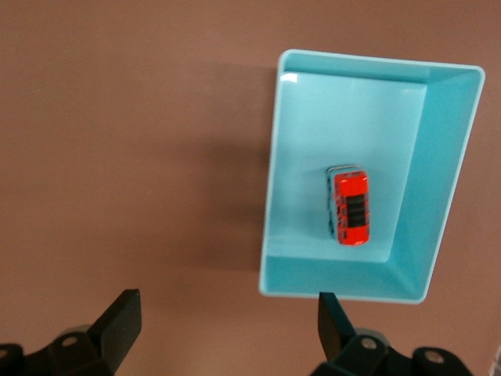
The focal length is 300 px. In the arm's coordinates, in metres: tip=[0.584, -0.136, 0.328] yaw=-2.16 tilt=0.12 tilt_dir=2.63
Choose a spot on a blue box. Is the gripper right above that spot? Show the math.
Blue box: pixel (395, 117)
Spot straight below the gripper: (241, 177)
Gap right in the picture ~ 0.239 m
Gap up in the picture ~ 0.091 m
Picture right, in the arm's axes = (cos(yaw), sin(yaw)) = (cos(-2.16), sin(-2.16)) = (-0.556, -0.831)
Picture up, in the arm's axes = (-sin(yaw), cos(yaw)) = (0.831, -0.556)
Move = gap right * picture right + gap up * picture up = 0.239 * (-0.556, -0.831) + 0.091 * (0.831, -0.556) = (-0.057, -0.249) m
Goal = tip + move = (0.584, -0.136) + (-0.057, -0.249) = (0.527, -0.385) m
Length of the move = sqrt((-0.057)**2 + (-0.249)**2) = 0.255 m
Lined up (within 0.02 m)? 0.255 >= 0.02, so no
